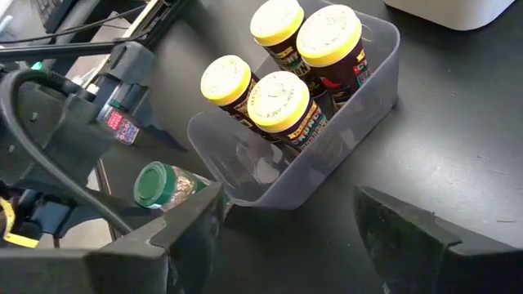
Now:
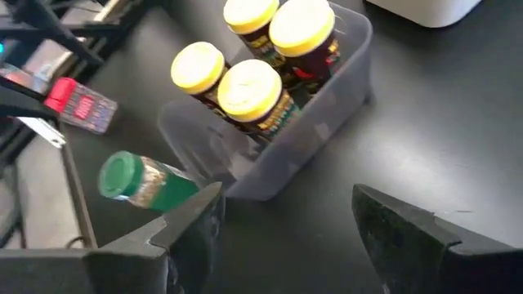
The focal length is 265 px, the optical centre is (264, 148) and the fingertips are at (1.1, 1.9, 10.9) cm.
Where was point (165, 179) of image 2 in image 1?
[195, 188]
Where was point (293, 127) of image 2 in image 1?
[321, 137]
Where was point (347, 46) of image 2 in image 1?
[374, 54]
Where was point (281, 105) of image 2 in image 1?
[309, 115]
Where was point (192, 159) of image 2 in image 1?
[220, 169]
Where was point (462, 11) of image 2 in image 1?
[494, 13]
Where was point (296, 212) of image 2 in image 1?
[322, 221]
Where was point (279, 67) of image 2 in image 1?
[304, 76]
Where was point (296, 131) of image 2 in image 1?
[323, 141]
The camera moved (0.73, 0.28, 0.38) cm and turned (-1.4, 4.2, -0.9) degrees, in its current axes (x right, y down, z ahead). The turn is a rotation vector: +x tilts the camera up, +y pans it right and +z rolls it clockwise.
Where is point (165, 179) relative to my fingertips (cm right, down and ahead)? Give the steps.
Same point in image 1: (195, 188)
Lens distortion: small
With the camera's turn undone = (195, 188) rotated by (1.4, -4.2, 0.9) degrees = (174, 181)
Disparity in x = 174 - 165 = 9 px, too small to triangulate
Depth: about 26.2 cm
Right of the camera = (x - centre x) * depth / focal length = (165 - 264) * 26.2 / 265 = -9.8 cm
Down from the camera = (y - centre y) * depth / focal length = (179 - 148) * 26.2 / 265 = 3.1 cm
Offset = (right, down, depth) - fingertips = (-9.8, 3.1, 26.2) - (1.1, 1.9, 10.9) = (-10.9, 1.2, 15.3) cm
Between the fingers? no
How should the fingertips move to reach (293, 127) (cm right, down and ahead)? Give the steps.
Same point in image 1: (321, 137)
Lens distortion: small
With the camera's turn undone = (321, 137) rotated by (1.4, -4.2, 0.9) degrees = (301, 131)
Disparity in x = 301 - 293 = 8 px, too small to triangulate
Depth: about 20.6 cm
Right of the camera = (x - centre x) * depth / focal length = (293 - 264) * 20.6 / 265 = 2.3 cm
Down from the camera = (y - centre y) * depth / focal length = (127 - 148) * 20.6 / 265 = -1.6 cm
Offset = (right, down, depth) - fingertips = (2.3, -1.6, 20.6) - (1.1, 1.9, 10.9) = (1.2, -3.5, 9.7) cm
Between the fingers? no
